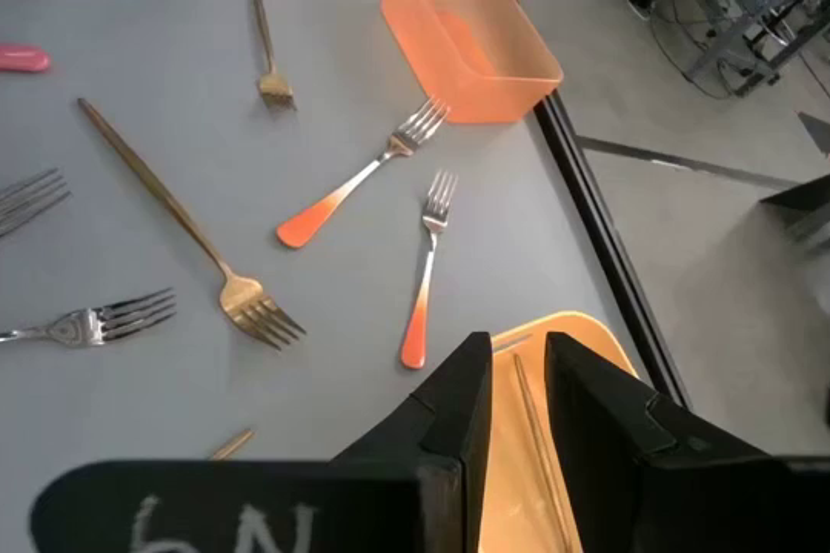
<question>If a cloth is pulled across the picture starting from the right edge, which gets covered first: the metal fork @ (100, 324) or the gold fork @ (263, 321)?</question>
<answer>the gold fork</answer>
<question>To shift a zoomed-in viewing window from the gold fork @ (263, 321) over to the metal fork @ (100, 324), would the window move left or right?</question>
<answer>left</answer>
